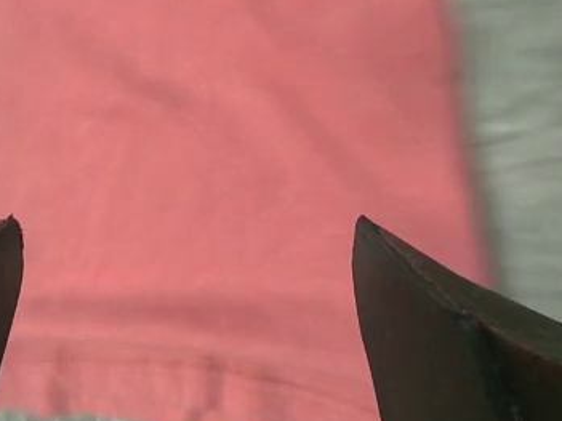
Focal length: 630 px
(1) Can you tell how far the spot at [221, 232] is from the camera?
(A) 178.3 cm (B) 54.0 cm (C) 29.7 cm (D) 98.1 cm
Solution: C
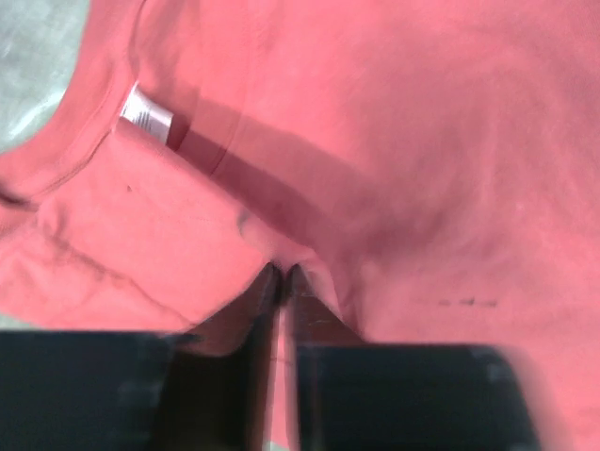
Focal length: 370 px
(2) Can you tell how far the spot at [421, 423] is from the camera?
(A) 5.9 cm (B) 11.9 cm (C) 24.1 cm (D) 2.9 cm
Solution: D
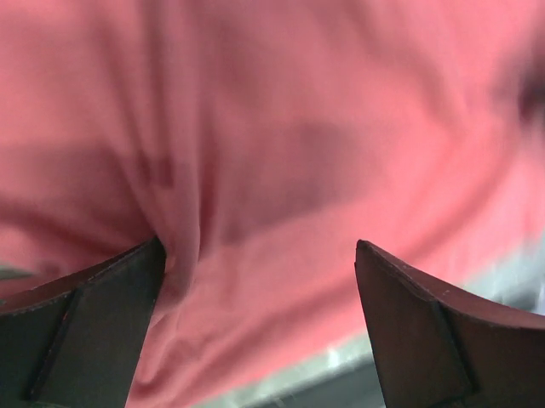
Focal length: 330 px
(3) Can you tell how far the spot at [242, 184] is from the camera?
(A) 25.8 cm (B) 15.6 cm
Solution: B
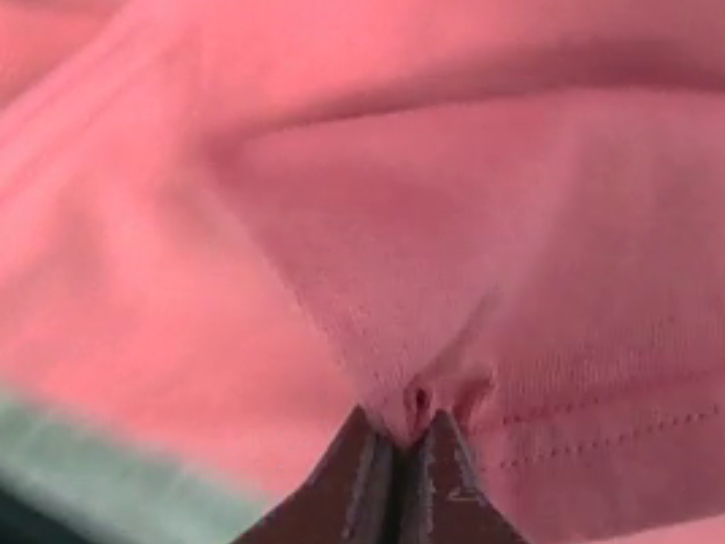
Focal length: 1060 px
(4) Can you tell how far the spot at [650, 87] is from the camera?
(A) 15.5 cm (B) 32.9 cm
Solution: A
